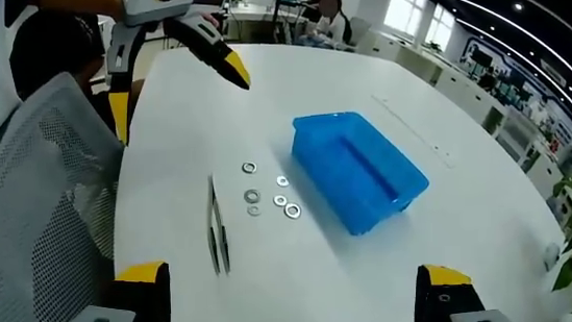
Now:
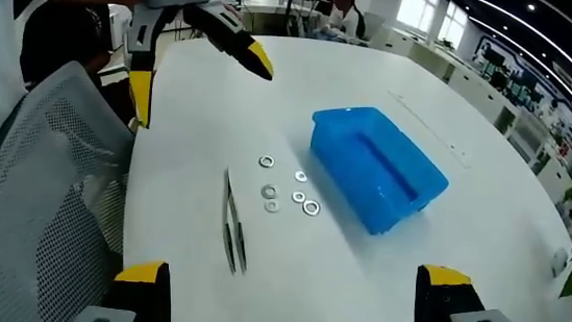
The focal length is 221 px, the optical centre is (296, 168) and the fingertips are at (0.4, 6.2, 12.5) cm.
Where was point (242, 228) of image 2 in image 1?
[226, 231]
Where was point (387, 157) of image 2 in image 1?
[368, 160]
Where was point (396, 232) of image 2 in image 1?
[377, 233]
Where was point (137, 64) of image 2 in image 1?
[115, 85]
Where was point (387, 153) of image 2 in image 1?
[368, 156]
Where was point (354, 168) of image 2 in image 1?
[335, 171]
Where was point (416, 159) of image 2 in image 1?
[397, 161]
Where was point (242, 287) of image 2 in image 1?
[228, 288]
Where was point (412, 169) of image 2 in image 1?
[393, 170]
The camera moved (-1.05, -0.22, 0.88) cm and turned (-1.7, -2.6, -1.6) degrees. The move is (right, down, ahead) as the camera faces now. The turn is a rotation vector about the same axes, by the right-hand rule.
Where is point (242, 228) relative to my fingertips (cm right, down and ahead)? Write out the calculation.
Match in image 1: (226, 231)
Lens distortion: small
Corrected for the turn = (226, 231) rotated by (1.7, 2.6, 1.6) degrees = (236, 221)
Shift in y = 221 − 228 = -7 px, too small to triangulate
Estimated depth ≈ 20.8 cm
Right of the camera ≈ -5.2 cm
Down from the camera ≈ 5.9 cm
From the fingertips = (right, down, depth) − fingertips = (-5.2, 5.9, 20.8) − (0.4, 6.2, 12.5) = (-5.6, -0.3, 8.3) cm
Would the fingertips close on that exact spot? no
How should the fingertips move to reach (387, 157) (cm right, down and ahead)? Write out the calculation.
Match in image 1: (368, 160)
Lens distortion: small
Corrected for the turn = (368, 160) rotated by (1.7, 2.6, 1.6) degrees = (380, 155)
Shift in x = 380 − 387 = -7 px, too small to triangulate
Estimated depth ≈ 31.8 cm
Right of the camera ≈ 14.0 cm
Down from the camera ≈ -1.6 cm
From the fingertips = (right, down, depth) − fingertips = (14.0, -1.6, 31.8) − (0.4, 6.2, 12.5) = (13.6, -7.8, 19.3) cm
Would the fingertips close on that exact spot? no
